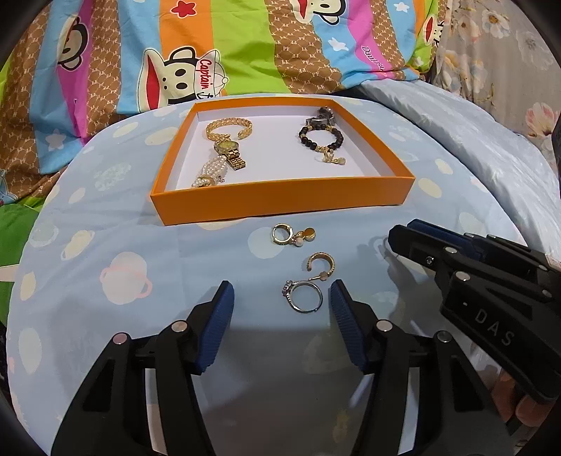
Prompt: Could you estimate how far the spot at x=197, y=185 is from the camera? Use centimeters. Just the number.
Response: 16.0

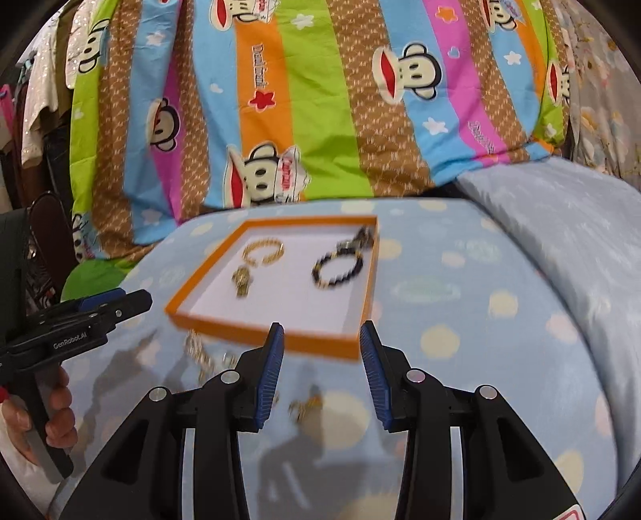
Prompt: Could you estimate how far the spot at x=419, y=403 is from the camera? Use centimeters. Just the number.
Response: 6.3

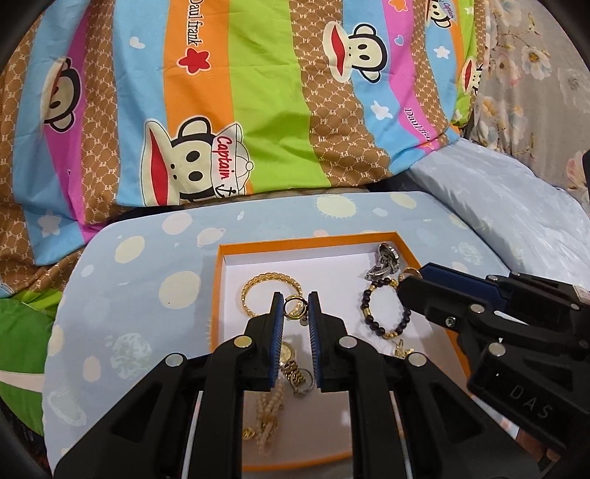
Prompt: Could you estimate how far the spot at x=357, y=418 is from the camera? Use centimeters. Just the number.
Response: 4.5

